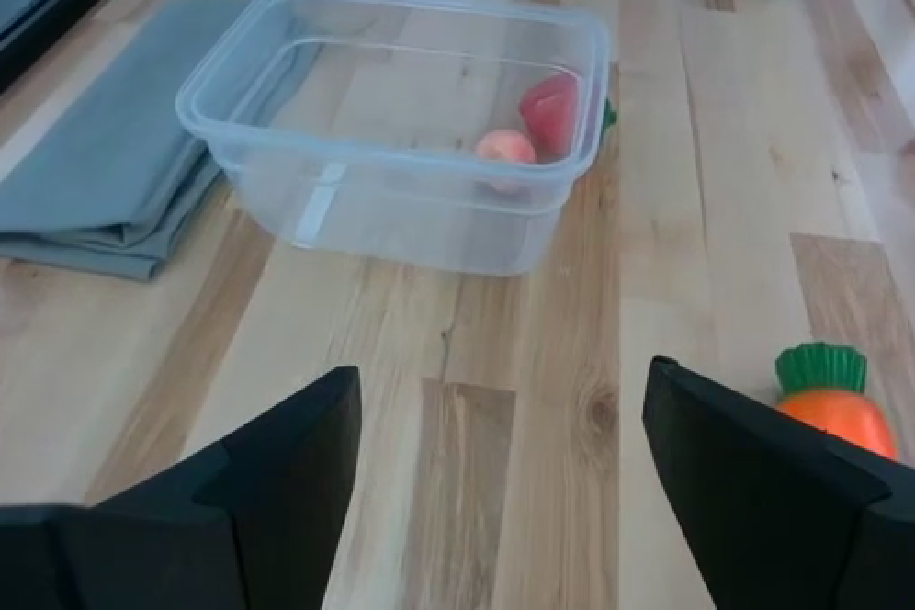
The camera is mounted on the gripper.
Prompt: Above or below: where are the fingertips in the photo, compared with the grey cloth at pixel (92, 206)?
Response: below

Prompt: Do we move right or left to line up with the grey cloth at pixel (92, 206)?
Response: left

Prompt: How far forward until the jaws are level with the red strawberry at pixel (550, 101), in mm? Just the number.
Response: 229

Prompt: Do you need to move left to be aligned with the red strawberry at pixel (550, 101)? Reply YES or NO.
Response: NO

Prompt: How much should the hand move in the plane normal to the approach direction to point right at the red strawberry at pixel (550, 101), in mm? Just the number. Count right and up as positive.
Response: 45, 40

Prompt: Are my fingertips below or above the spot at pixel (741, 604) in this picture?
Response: above

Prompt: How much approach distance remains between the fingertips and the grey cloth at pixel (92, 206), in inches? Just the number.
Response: 7.6

